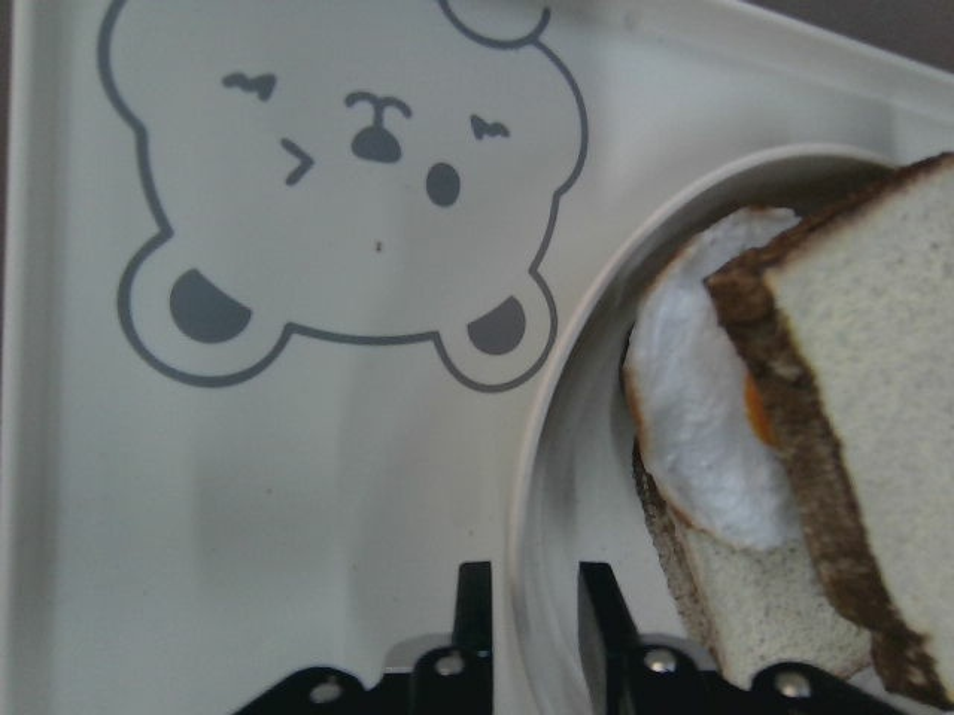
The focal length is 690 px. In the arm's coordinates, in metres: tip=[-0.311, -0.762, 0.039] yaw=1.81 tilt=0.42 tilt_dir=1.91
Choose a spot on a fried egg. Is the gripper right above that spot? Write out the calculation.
Fried egg: pixel (701, 432)
Spot straight below the gripper: (482, 565)
Offset right in the image ~ 0.054 m
Offset up in the image ~ 0.035 m
Image right, in the arm's axes = (cos(yaw), sin(yaw)) = (cos(1.81), sin(1.81)) = (-0.237, 0.972)
Image up, in the arm's axes = (-sin(yaw), cos(yaw)) = (-0.972, -0.237)
Move = offset right * image right + offset up * image up = 0.054 * (-0.237, 0.972) + 0.035 * (-0.972, -0.237) = (-0.047, 0.044) m
New position = tip + move = (-0.311, -0.762) + (-0.047, 0.044) = (-0.358, -0.718) m
Length of the move = sqrt((-0.047)**2 + 0.044**2) = 0.064 m
Lined up (within 0.02 m)? 0.064 >= 0.02, so no
